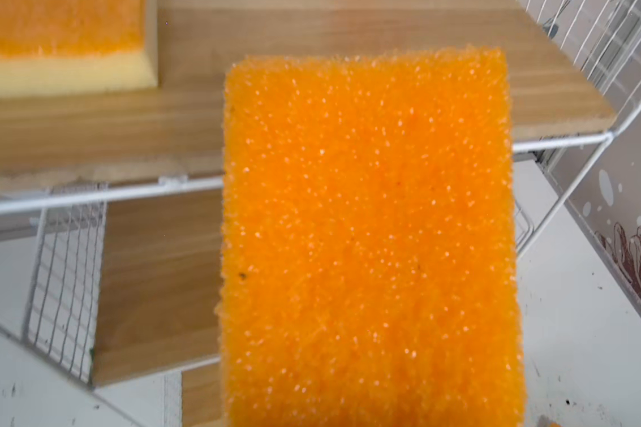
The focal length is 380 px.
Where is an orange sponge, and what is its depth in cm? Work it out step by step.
Position in the image: (372, 327)
Endpoints: (221, 330), (519, 316)
Size in the image = √((519 - 221)² + (330 - 316)²) = 298 px
Physical size ≈ 5.5 cm
Depth = focal length · physical size / size in the image = 380 · 5.5 / 298 = 7.0 cm
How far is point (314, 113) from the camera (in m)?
0.073
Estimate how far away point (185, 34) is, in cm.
17.1
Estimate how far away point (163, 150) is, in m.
0.133
